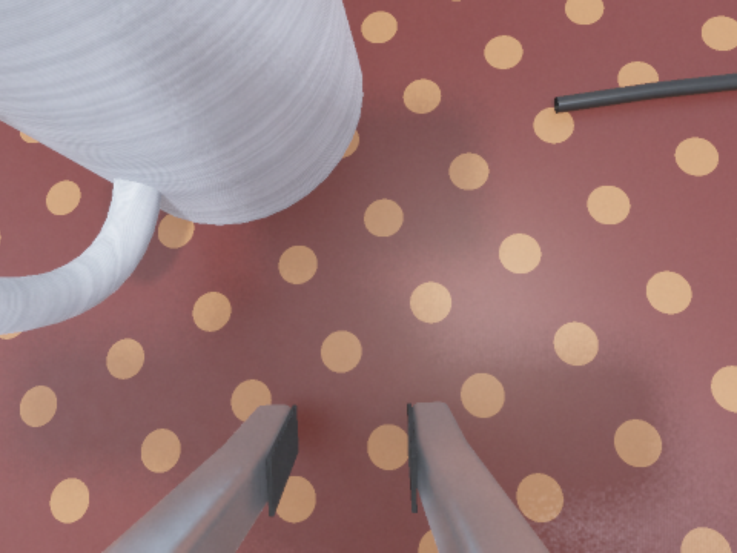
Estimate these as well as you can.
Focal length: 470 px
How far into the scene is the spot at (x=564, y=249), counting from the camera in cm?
~11.9 centimetres
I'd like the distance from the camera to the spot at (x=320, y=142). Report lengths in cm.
~11.8 centimetres
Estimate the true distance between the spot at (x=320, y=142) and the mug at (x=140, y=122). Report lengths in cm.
~4.5 centimetres
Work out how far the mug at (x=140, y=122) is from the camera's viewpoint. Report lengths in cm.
~8.3 centimetres
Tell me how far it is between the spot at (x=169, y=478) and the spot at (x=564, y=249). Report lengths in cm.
~11.8 centimetres
